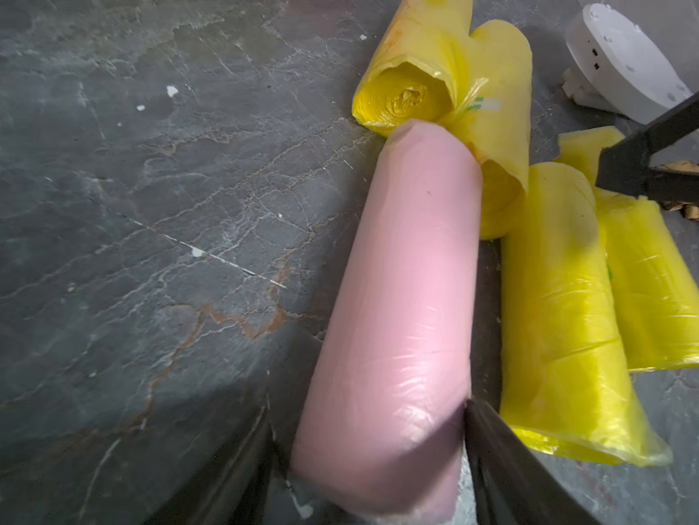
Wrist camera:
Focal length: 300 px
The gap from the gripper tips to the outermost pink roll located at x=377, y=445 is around 0.6 inches.
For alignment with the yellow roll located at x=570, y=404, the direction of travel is right.
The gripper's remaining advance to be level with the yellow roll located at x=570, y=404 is 0.4 inches.
